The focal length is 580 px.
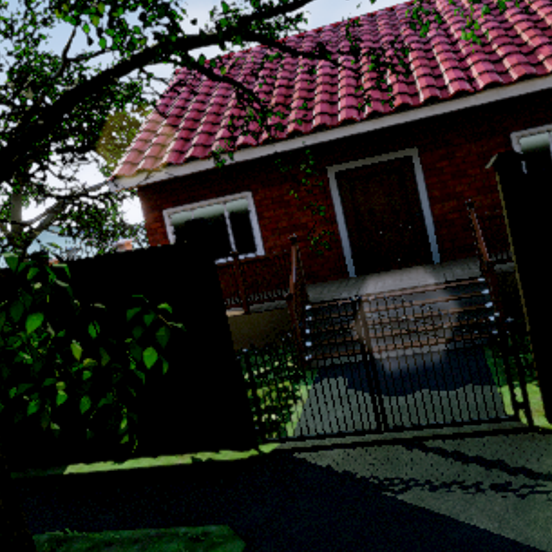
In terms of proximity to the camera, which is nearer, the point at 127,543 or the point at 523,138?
the point at 127,543

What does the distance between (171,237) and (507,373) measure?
8051 mm

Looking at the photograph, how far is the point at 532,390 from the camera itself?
6706 millimetres

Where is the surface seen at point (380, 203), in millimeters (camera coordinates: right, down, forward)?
(2027, -1476, 11305)

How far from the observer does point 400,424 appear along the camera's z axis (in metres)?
6.56

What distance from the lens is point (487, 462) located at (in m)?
5.47

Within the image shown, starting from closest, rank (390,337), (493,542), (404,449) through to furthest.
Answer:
(493,542) → (404,449) → (390,337)

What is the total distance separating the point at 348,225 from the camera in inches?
452

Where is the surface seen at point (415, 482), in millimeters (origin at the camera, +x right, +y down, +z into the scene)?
(1213, 1776, 5377)

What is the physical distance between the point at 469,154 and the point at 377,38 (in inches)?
175

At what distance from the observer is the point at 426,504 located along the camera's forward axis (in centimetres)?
501

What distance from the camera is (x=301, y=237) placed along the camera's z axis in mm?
11720

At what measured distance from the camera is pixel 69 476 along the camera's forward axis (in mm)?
7030

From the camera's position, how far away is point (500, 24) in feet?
38.7

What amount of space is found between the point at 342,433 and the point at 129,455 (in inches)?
99.1

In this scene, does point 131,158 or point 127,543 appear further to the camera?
point 131,158

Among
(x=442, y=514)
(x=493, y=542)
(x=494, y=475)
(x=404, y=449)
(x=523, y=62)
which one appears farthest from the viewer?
(x=523, y=62)

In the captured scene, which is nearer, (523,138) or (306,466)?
(306,466)

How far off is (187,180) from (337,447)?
288 inches

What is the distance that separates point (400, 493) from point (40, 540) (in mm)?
3413

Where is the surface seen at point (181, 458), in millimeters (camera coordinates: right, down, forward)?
(-1104, 2063, 6901)

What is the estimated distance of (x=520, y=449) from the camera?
5.57 m

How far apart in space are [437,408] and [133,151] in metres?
8.60
